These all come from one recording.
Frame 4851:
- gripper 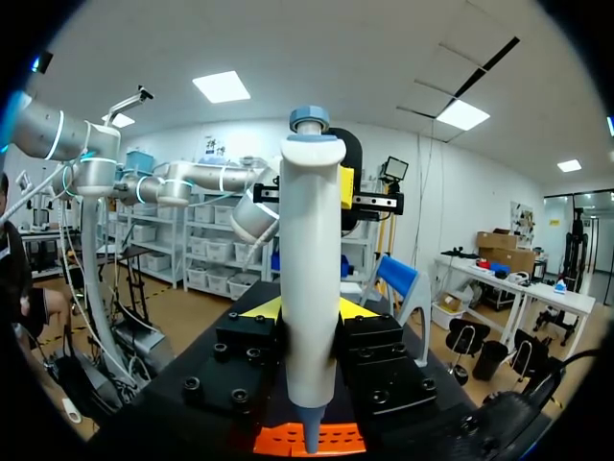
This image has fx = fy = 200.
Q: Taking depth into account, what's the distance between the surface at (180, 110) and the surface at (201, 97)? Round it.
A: Close to 2 feet.
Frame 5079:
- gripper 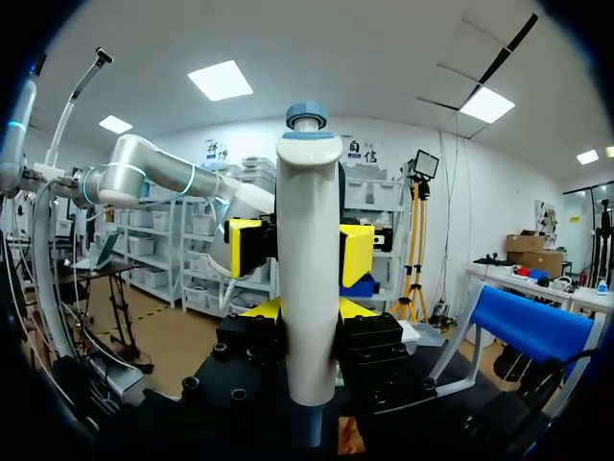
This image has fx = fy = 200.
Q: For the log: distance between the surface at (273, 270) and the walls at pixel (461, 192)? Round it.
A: About 8 feet.
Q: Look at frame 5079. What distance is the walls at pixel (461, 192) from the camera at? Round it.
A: About 7 feet.
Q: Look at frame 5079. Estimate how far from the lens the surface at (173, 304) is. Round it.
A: I'd say 6 feet.
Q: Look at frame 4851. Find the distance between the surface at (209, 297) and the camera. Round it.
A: Close to 7 feet.
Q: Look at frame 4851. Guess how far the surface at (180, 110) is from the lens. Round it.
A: Around 7 feet.
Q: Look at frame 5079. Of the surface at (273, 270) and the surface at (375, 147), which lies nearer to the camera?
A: The surface at (273, 270) sits closer.
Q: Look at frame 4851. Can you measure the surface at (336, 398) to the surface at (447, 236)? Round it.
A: About 10 feet apart.
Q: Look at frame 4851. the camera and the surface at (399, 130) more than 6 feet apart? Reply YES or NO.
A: YES.
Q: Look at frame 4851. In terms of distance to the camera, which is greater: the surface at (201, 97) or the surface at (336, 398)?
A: The more distant is the surface at (201, 97).
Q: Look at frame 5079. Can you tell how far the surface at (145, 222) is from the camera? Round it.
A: That's 7 feet.
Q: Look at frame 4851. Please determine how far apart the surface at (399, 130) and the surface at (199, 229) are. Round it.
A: Somewhere around 11 feet.
